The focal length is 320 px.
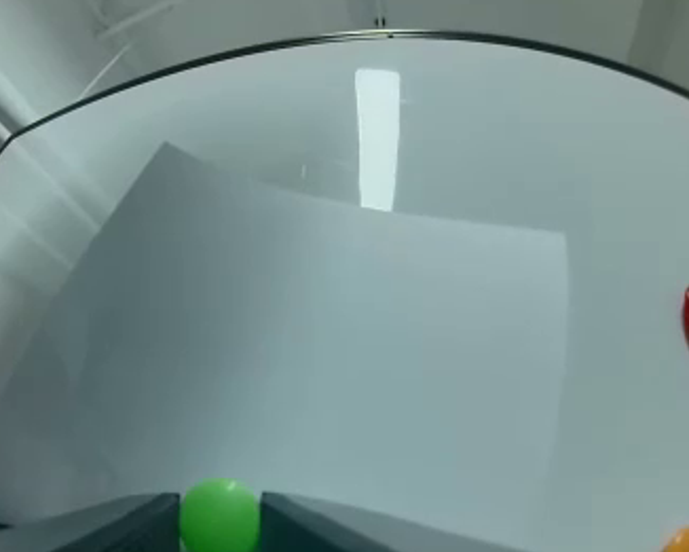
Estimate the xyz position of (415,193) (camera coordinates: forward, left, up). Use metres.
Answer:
(0.179, -0.038, 0.043)

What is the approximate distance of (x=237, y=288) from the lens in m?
0.151

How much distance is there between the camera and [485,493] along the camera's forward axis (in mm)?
104

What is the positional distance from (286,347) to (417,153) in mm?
138

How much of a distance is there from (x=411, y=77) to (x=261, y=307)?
217mm

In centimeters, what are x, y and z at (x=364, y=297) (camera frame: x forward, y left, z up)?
(14.8, -0.9, -0.9)

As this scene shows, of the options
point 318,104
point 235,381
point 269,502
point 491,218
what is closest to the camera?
point 269,502

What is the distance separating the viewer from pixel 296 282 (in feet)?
0.502

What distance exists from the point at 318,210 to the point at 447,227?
0.214 feet

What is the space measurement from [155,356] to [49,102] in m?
1.220

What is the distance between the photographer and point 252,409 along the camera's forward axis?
0.395ft

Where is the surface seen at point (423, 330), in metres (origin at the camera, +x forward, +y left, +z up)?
(0.139, -0.034, -0.022)

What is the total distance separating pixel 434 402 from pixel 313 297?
0.222ft

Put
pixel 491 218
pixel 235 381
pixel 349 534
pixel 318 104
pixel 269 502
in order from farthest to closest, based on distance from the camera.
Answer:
1. pixel 318 104
2. pixel 491 218
3. pixel 235 381
4. pixel 269 502
5. pixel 349 534

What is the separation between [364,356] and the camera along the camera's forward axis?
13.3 centimetres

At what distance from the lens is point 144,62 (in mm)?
1363

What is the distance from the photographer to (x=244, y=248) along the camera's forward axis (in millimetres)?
164

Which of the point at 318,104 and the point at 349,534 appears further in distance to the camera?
the point at 318,104

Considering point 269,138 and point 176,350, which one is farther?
point 269,138

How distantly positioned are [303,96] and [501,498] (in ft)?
0.886

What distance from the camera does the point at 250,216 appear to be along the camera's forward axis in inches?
6.93

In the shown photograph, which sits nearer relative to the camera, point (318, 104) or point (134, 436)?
point (134, 436)

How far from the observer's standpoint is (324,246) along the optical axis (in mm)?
163
